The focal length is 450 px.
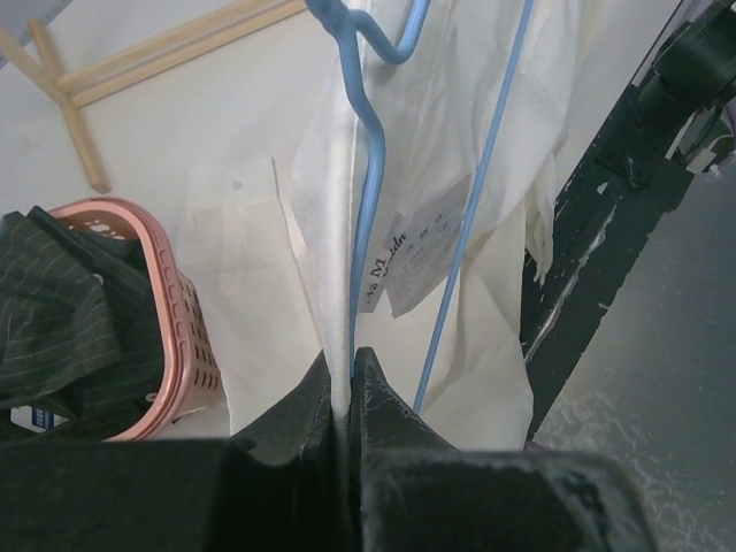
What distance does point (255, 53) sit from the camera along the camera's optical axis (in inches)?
23.48

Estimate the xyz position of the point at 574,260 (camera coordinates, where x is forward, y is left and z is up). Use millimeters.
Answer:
(515, -232, 22)

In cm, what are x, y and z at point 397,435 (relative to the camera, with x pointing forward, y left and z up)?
(7.7, -0.4, -2.7)

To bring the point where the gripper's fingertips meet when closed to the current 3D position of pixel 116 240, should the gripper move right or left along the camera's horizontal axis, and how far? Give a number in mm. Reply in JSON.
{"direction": "left", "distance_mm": 197}

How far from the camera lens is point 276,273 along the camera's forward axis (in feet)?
1.698

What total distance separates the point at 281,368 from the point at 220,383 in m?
0.067

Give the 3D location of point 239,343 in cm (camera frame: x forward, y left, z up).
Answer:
(49.7, 14.9, -7.0)

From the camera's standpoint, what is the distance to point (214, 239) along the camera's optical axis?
52.7 cm

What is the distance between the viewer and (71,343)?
31.9cm

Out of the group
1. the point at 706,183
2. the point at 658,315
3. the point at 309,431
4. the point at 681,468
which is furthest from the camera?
the point at 706,183

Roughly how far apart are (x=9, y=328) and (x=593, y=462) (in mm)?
401

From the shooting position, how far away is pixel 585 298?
0.503 meters

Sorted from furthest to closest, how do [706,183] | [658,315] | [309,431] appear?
[706,183] → [658,315] → [309,431]

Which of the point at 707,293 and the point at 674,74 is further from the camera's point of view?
the point at 707,293

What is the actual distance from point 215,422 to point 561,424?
0.367 m

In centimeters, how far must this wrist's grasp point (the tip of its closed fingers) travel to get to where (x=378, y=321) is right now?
35.0

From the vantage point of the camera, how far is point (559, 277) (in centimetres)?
51.0

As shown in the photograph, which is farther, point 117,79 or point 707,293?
point 117,79

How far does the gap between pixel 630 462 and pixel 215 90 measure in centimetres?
65.7

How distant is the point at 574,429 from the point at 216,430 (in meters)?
0.378

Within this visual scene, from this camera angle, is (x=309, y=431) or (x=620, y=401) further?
(x=620, y=401)

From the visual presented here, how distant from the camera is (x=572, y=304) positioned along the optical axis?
50.1cm

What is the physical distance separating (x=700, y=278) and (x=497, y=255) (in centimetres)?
25.6

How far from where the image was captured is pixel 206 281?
0.514m

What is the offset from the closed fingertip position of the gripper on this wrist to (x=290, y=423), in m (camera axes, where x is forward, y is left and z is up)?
(-0.065, 0.007, -0.002)

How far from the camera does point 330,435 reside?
82 mm

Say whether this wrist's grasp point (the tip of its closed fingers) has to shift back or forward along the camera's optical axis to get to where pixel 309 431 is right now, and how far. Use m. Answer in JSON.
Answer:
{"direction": "back", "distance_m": 0.069}
